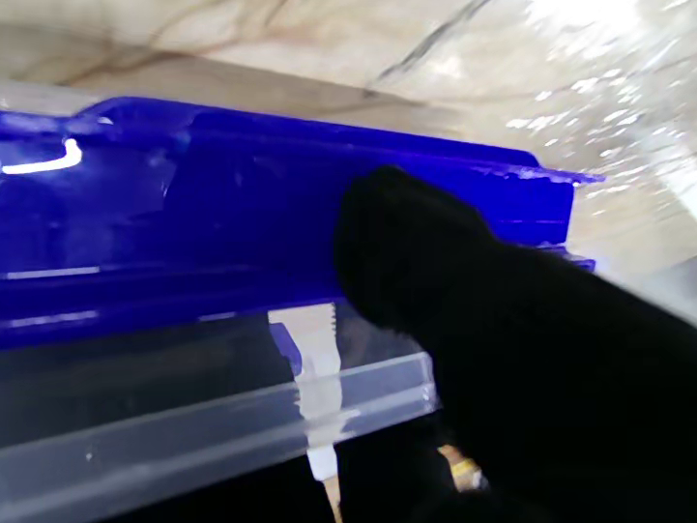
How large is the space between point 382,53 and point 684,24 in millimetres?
101

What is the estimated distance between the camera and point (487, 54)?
146 millimetres

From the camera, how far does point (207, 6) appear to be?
9.5cm

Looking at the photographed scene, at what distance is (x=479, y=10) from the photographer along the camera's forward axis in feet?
0.42

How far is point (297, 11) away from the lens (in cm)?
10.5

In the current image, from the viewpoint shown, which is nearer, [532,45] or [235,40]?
[235,40]

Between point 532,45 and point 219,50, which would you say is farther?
point 532,45

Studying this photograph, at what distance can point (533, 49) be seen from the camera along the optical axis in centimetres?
15.3

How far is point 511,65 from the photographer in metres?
0.16

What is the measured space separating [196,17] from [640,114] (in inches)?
7.61

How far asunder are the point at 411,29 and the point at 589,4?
4.9cm

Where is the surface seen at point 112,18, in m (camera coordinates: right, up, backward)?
(-0.041, 0.043, -0.088)

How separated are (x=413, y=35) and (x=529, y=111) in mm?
77

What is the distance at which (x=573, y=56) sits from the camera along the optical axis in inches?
6.50

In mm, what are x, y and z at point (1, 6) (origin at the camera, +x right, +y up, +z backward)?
(-55, 41, -77)

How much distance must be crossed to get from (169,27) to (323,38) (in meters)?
0.03

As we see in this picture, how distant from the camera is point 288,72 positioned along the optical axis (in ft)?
0.40

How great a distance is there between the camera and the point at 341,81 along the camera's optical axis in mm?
133

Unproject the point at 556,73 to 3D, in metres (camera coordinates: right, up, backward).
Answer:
(0.060, 0.055, -0.171)
